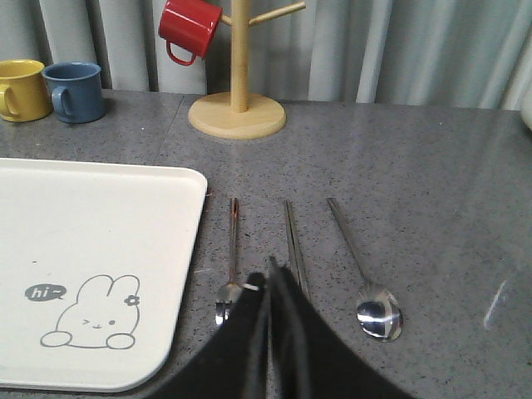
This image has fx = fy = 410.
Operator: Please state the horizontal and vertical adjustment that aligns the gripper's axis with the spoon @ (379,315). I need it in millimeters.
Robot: right: 90 millimeters; down: 142 millimeters
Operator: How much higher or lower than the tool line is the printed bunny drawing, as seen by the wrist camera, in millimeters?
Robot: down: 134 millimeters
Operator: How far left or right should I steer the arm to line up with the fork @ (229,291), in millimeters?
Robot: left: 33 millimeters
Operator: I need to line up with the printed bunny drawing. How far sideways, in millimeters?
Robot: left: 128 millimeters
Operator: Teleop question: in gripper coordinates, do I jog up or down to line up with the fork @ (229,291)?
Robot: down
